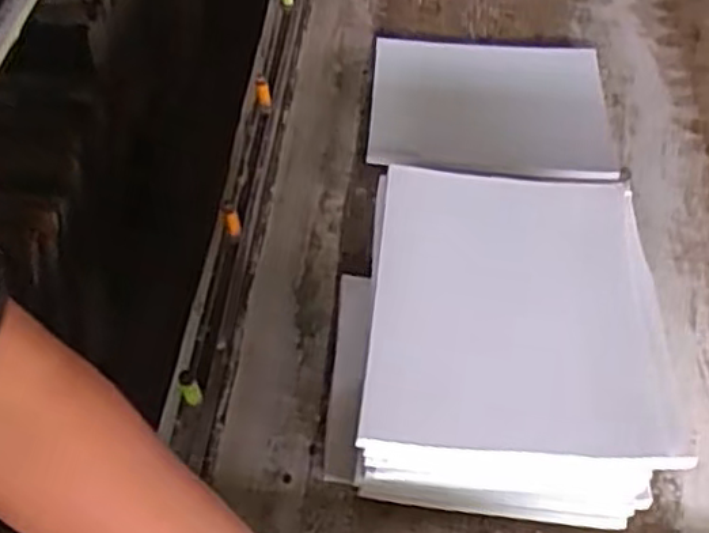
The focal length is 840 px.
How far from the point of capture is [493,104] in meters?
0.962

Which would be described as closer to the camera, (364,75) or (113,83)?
(364,75)

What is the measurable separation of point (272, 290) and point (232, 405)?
0.124 meters

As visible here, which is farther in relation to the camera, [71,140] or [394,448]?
[71,140]

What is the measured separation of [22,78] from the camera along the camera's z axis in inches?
62.66

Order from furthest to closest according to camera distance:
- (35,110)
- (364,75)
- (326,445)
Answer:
(35,110), (364,75), (326,445)

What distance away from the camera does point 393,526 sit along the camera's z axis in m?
0.677

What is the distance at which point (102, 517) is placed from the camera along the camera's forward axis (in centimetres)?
46.9

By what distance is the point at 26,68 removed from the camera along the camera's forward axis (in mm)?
1599

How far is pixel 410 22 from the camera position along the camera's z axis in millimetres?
1046

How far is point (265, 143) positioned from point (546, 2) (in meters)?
0.445

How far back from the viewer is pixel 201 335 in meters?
0.753

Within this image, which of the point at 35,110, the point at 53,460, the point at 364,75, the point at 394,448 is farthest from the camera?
the point at 35,110

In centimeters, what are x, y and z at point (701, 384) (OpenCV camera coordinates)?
(31.6, 10.7, 75.5)

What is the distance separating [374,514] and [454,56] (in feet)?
1.833

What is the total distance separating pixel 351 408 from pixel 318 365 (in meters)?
0.063

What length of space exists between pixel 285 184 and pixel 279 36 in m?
0.221

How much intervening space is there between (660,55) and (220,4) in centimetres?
110.0

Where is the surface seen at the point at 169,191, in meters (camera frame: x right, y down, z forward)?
(-0.363, -0.148, 1.647)

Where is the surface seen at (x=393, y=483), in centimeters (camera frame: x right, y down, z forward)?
(3.0, 16.8, 64.9)

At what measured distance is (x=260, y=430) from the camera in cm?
73.0

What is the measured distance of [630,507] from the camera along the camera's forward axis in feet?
2.089

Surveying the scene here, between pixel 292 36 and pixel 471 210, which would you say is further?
pixel 292 36
